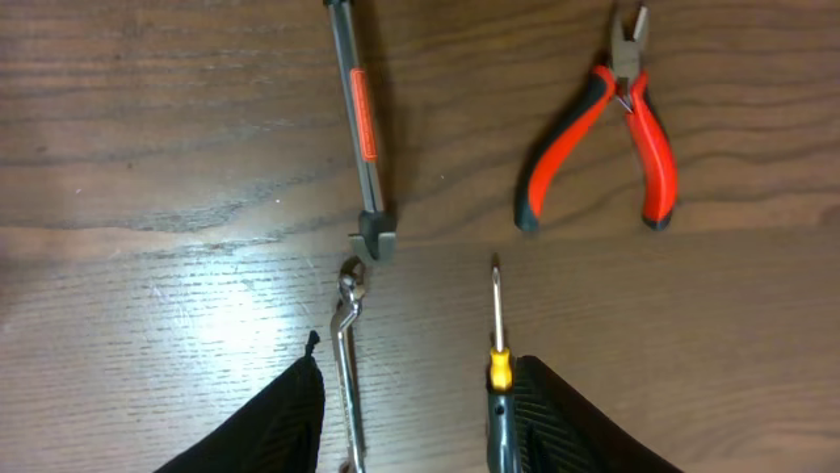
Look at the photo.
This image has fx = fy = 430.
Q: Determine if the end effector, advanced 0.2m along its pointing direction, would still be short of the screwdriver seen at [503, 451]. (Y/N)
A: N.
Q: Please report the up or down distance, in the wrist camera image, between the gripper's pointing line and the screwdriver seen at [503, 451]. (Unit: meters) A rough figure will do.
A: 0.15 down
Q: How far laterally do the gripper fingers have to travel to be aligned with the screwdriver seen at [503, 451] (meters)? A rough figure will do.
A: 0.05 right
